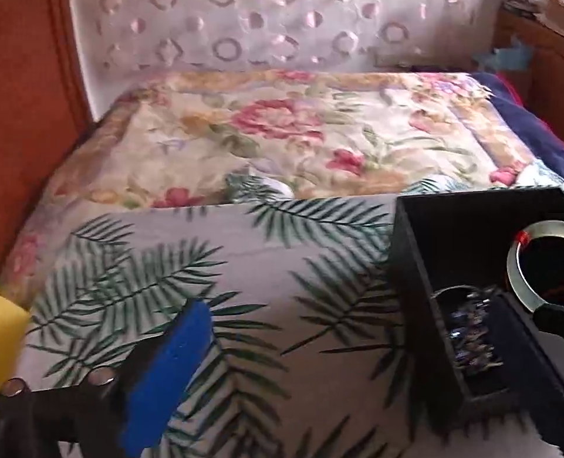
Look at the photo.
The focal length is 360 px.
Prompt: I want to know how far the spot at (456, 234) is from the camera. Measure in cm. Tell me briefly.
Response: The spot at (456, 234) appears at a camera distance of 21.3 centimeters.

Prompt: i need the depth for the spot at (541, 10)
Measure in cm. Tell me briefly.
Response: The z-distance from the camera to the spot at (541, 10) is 126.7 centimeters.

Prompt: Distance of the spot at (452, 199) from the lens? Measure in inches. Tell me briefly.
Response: The spot at (452, 199) sits 7.9 inches from the camera.

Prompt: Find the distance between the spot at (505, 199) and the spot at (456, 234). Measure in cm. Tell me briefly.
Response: The real-world distance between the spot at (505, 199) and the spot at (456, 234) is approximately 4.1 centimeters.

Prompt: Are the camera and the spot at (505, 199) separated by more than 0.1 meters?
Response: Yes.

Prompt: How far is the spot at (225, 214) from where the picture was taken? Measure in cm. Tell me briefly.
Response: The z-distance from the camera to the spot at (225, 214) is 29.1 centimeters.

